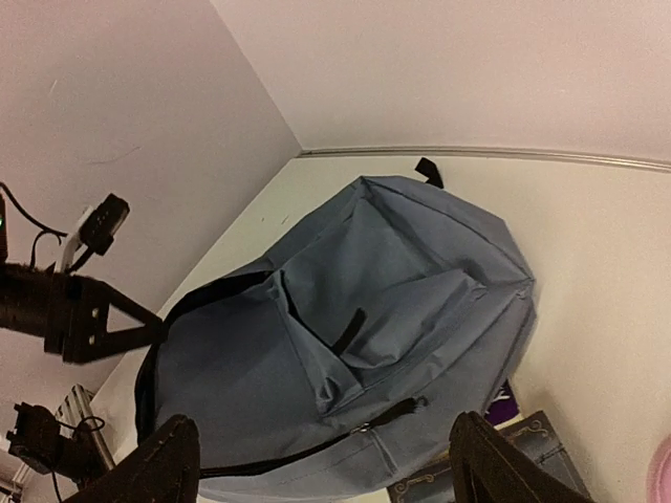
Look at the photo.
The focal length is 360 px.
1. Compute the depth of point (303,323) in camera coordinates. Round it.
37 centimetres
2. depth of point (399,161)
Round it.
62 centimetres
3. Depth reading at point (470,377)? Round it.
25 centimetres
4. How far would I have to move to get from point (399,161) to point (470,377) in a straight line? Round it.
45 centimetres
5. Point (370,220) vs point (356,67): is the first one nearer the camera? (Y/N)
Y
6. How much is the distance from point (277,173) to point (370,220)? Round it.
47 centimetres
